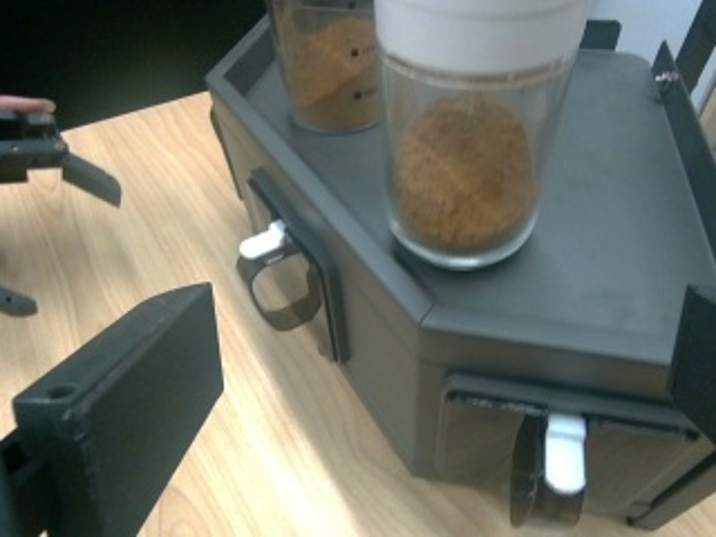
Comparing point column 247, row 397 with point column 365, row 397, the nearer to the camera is point column 365, row 397.
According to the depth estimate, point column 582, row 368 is 0.145 m from the camera.
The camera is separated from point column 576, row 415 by 0.155 m.
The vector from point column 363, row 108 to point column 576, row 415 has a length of 0.174 m.
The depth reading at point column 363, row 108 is 0.247 m.
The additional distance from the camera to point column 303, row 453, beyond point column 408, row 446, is 0.046 m.
